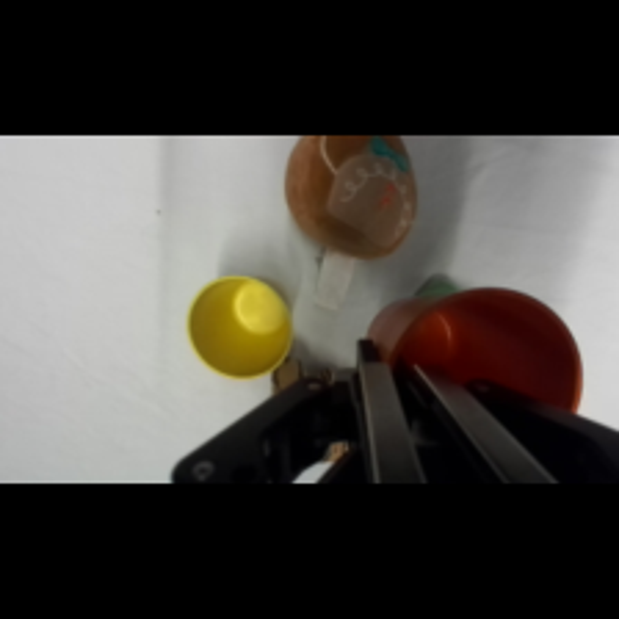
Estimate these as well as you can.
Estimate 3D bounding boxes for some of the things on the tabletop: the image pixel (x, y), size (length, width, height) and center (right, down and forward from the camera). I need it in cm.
- yellow cup: [239, 327], [8.1, 6.0, 7.1], [-5.6, 1.3, 28.7] cm

